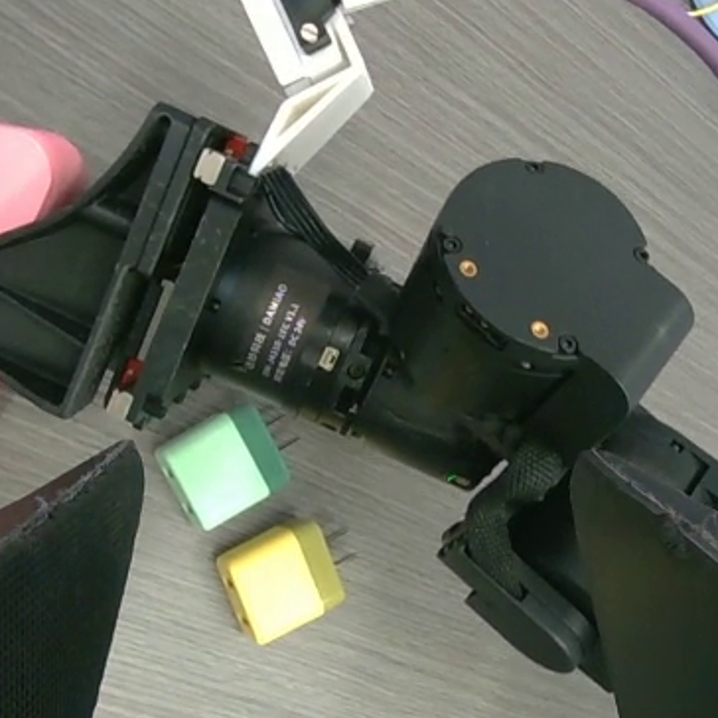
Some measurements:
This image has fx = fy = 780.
> Which of the green plug at (225, 464) or the yellow plug at (283, 578) has the larger y coordinate if y increases upward in the image?
The green plug.
> In a Cartesian frame with y pointing up over the image, would subtracting the y of the yellow plug at (283, 578) from the y of the green plug at (225, 464) give a negative or positive number?
Positive.
